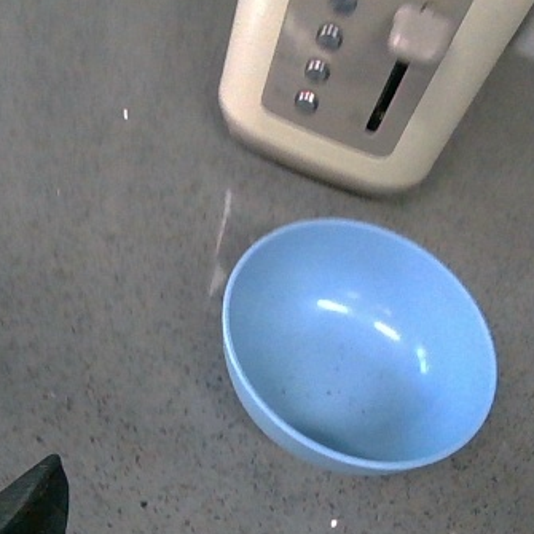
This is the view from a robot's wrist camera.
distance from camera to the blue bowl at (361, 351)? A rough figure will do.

0.35 meters

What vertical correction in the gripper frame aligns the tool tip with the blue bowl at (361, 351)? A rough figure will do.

0.11 meters down

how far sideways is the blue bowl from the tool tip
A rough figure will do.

0.04 meters right

